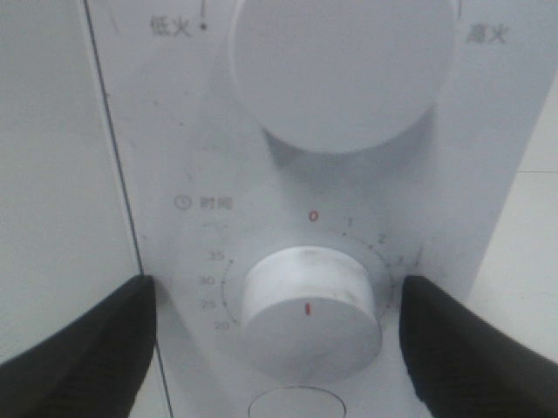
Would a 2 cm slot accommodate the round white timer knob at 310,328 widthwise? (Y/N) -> N
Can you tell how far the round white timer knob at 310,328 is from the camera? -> 10.9 cm
